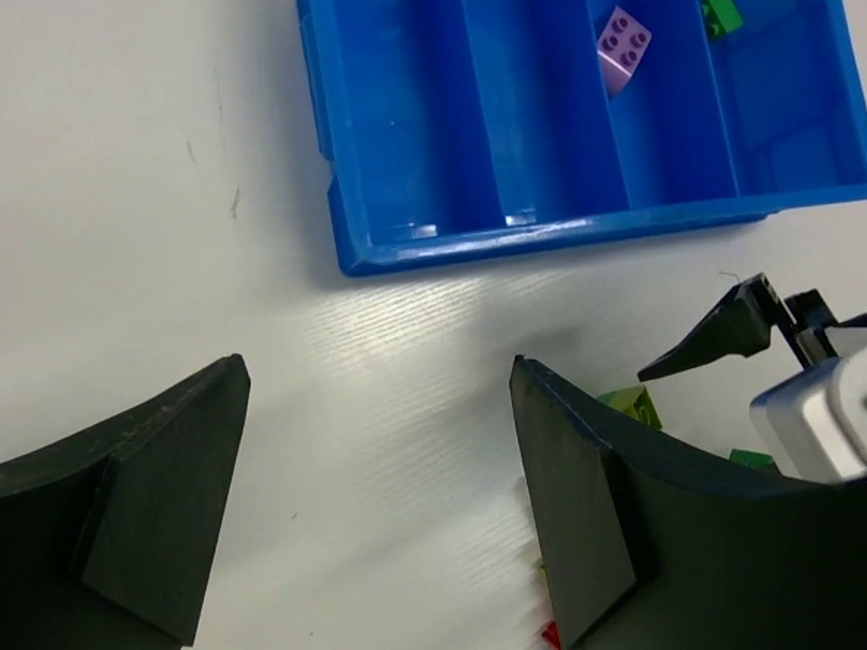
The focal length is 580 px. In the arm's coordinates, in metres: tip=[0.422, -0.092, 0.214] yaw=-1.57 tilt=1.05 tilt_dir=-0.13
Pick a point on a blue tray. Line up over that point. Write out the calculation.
Blue tray: pixel (477, 143)
Spot straight below the gripper: (315, 385)
Gap right in the picture ≈ 0.090 m
Gap up in the picture ≈ 0.141 m
Picture right, in the arm's axes = (cos(yaw), sin(yaw)) = (cos(-1.57), sin(-1.57)) = (0.001, -1.000)
Picture up, in the arm's axes = (-sin(yaw), cos(yaw)) = (1.000, 0.001)
Move = gap right * picture right + gap up * picture up = 0.090 * (0.001, -1.000) + 0.141 * (1.000, 0.001) = (0.141, -0.090) m
New position = tip + move = (0.422, -0.092) + (0.141, -0.090) = (0.563, -0.182) m
Distance to move = sqrt(0.141^2 + (-0.090)^2) = 0.167 m
Lined up before the move (within 0.02 m)? 0.167 >= 0.02, so no
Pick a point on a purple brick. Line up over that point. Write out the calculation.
Purple brick: pixel (624, 41)
Spot straight below the gripper: (315, 385)
Gap right in the picture ≈ 0.201 m
Gap up in the picture ≈ 0.229 m
Picture right, in the arm's axes = (cos(yaw), sin(yaw)) = (cos(-1.57), sin(-1.57)) = (0.001, -1.000)
Picture up, in the arm's axes = (-sin(yaw), cos(yaw)) = (1.000, 0.001)
Move = gap right * picture right + gap up * picture up = 0.201 * (0.001, -1.000) + 0.229 * (1.000, 0.001) = (0.229, -0.201) m
New position = tip + move = (0.422, -0.092) + (0.229, -0.201) = (0.651, -0.293) m
Distance to move = sqrt(0.229^2 + (-0.201)^2) = 0.305 m
Lined up before the move (within 0.02 m)? 0.305 >= 0.02, so no
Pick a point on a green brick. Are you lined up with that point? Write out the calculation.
Green brick: pixel (634, 401)
Spot straight below the gripper: (315, 385)
Gap right in the picture ≈ 0.200 m
Gap up in the picture ≈ -0.012 m
Picture right, in the arm's axes = (cos(yaw), sin(yaw)) = (cos(-1.57), sin(-1.57)) = (0.001, -1.000)
Picture up, in the arm's axes = (-sin(yaw), cos(yaw)) = (1.000, 0.001)
Move = gap right * picture right + gap up * picture up = 0.200 * (0.001, -1.000) + (-0.012) * (1.000, 0.001) = (-0.012, -0.200) m
New position = tip + move = (0.422, -0.092) + (-0.012, -0.200) = (0.410, -0.292) m
Distance to move = sqrt((-0.012)^2 + (-0.200)^2) = 0.200 m
Lined up (within 0.02 m)? 0.200 >= 0.02, so no
